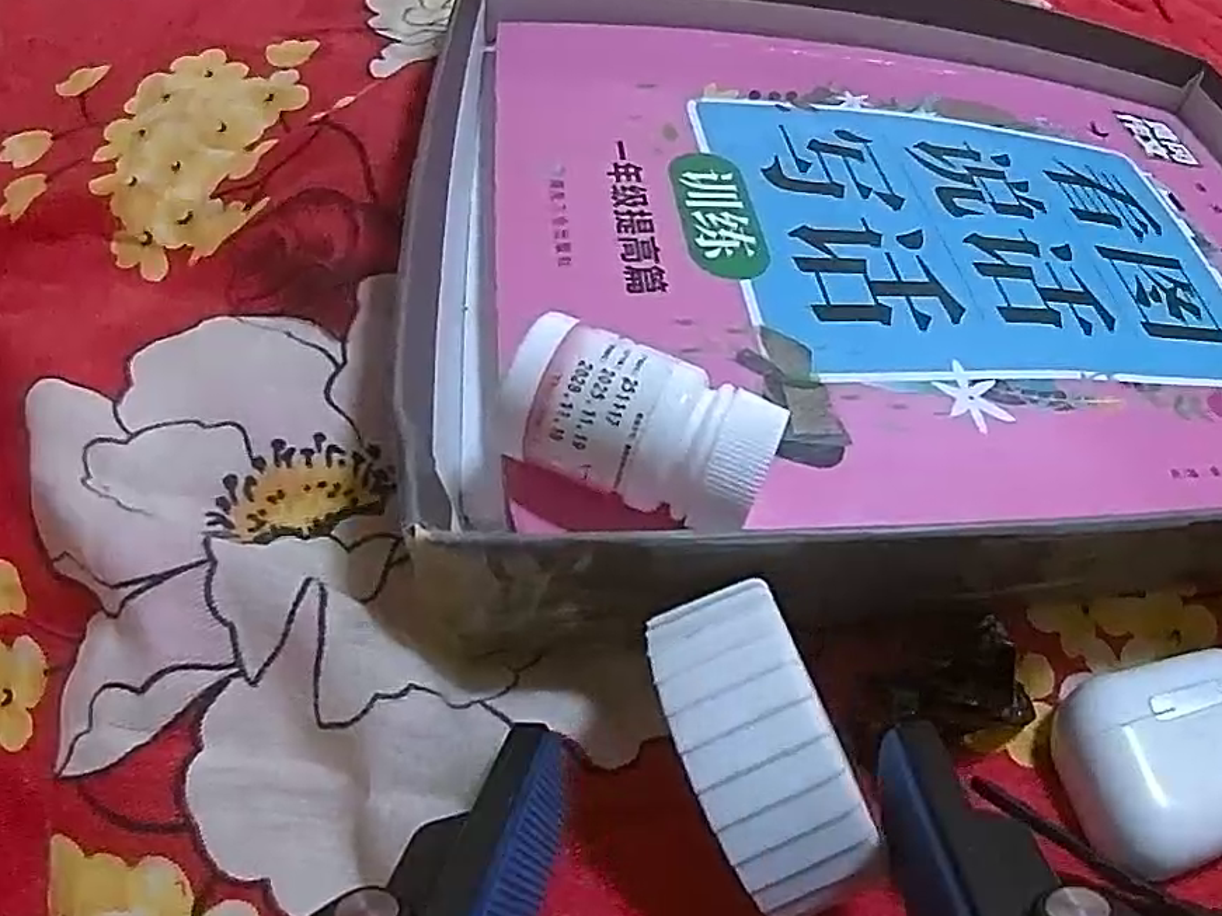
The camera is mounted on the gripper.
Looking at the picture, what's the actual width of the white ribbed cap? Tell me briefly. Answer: Measured across, the white ribbed cap comes to 1.9 centimeters.
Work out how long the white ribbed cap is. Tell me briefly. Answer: The estimated length of the white ribbed cap is 4.5 centimeters.
